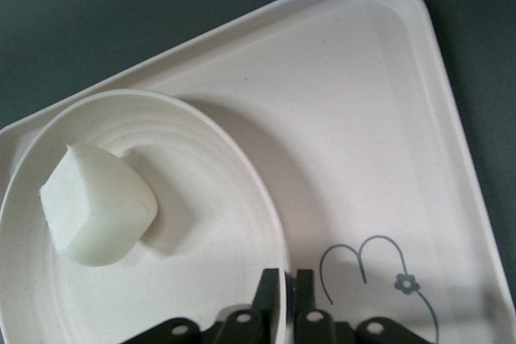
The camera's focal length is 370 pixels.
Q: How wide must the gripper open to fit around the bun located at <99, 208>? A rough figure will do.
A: 52 millimeters
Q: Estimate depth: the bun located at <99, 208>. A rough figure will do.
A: 166 millimeters
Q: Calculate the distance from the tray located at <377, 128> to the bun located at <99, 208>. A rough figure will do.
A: 134 millimeters
